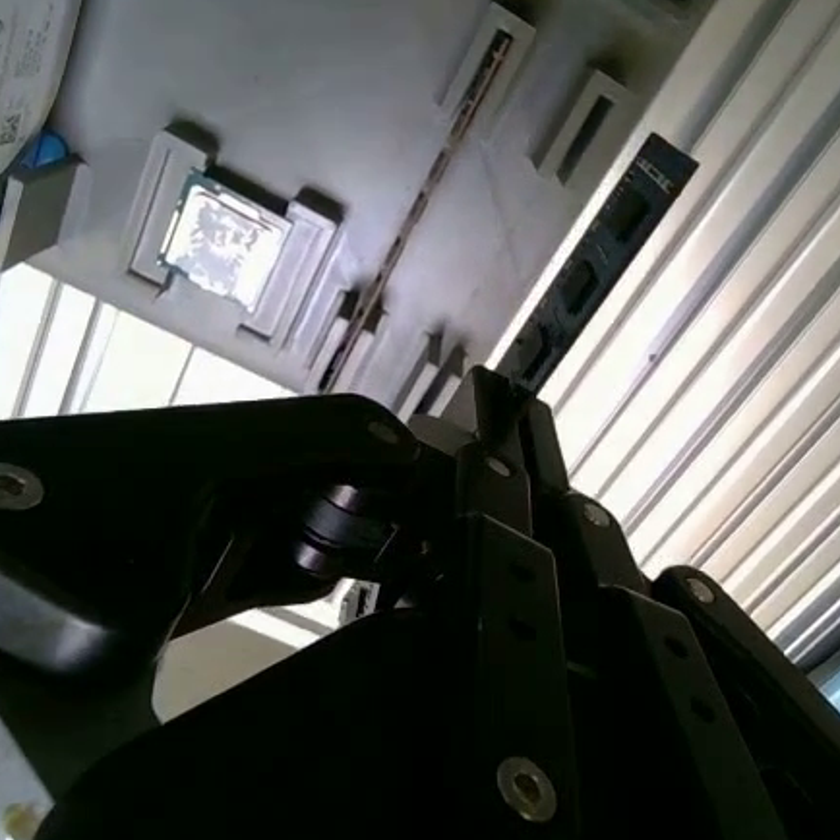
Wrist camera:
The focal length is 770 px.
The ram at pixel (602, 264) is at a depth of 14 centimeters.
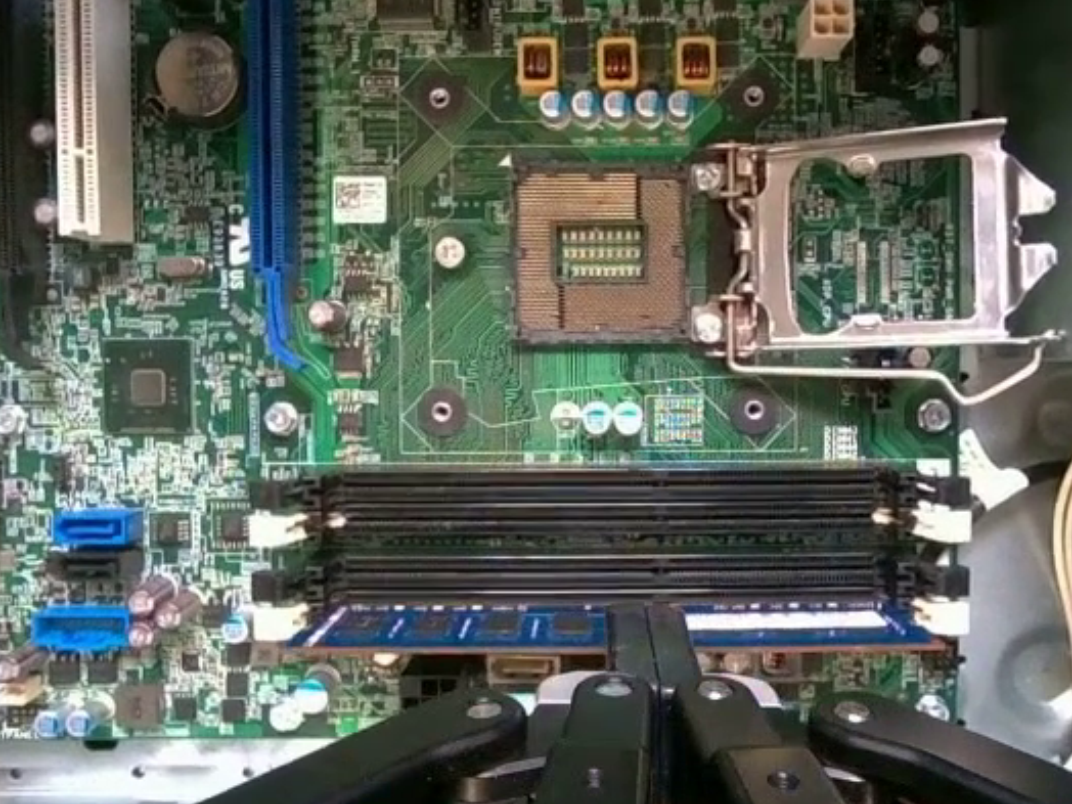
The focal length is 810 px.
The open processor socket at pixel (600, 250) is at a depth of 19 centimeters.
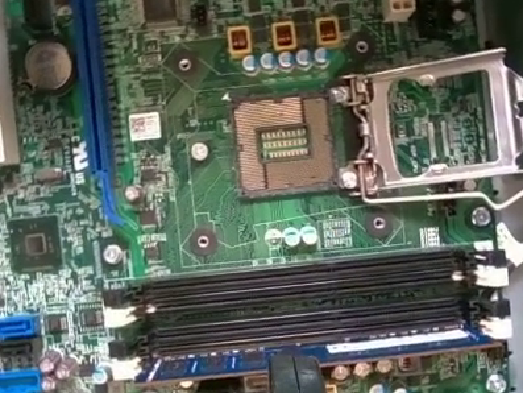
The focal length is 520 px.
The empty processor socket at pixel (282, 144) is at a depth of 22 centimeters.
